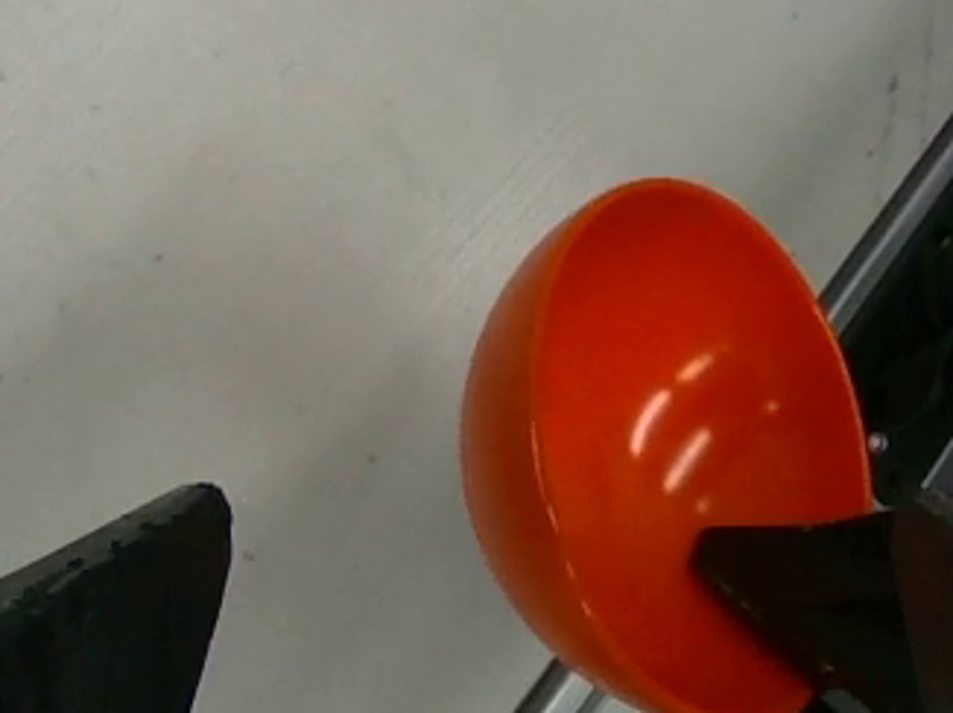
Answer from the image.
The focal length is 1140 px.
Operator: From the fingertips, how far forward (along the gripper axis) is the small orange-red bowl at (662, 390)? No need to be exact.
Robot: About 10 cm along the axis.
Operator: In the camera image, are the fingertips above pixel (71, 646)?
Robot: Yes.
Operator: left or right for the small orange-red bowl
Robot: I'm going with right.
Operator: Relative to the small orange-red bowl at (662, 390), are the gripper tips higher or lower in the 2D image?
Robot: The gripper tips are lower in the 2D image.
